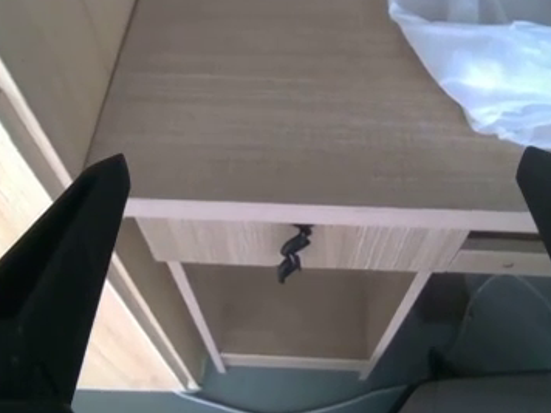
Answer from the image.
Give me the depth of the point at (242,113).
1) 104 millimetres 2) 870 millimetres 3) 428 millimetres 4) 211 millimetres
3)
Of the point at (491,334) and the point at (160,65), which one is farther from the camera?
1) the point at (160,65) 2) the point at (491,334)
2)
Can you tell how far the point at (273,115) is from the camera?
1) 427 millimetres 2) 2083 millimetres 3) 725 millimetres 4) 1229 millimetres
1)
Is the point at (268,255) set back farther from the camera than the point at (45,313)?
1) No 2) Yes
2)
